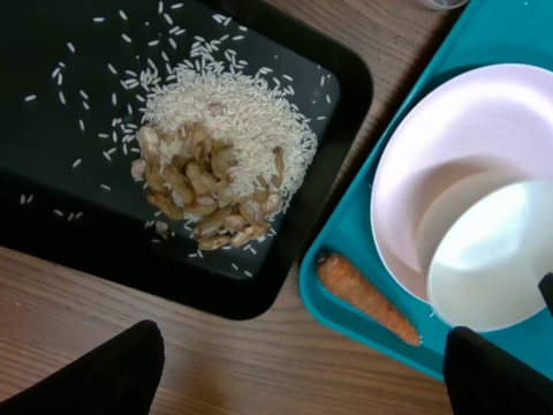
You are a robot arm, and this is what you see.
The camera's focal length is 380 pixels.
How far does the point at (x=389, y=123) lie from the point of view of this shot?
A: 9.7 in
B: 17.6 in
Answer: A: 9.7 in
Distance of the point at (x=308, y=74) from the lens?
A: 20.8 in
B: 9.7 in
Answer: B: 9.7 in
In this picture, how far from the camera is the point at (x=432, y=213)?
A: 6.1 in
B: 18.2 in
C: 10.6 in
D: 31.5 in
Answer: C: 10.6 in
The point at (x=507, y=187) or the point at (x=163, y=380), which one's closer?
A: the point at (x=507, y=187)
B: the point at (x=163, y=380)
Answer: A: the point at (x=507, y=187)
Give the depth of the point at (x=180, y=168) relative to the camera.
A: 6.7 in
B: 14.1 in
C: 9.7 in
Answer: C: 9.7 in
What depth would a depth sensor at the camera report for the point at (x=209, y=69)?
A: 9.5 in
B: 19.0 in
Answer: A: 9.5 in
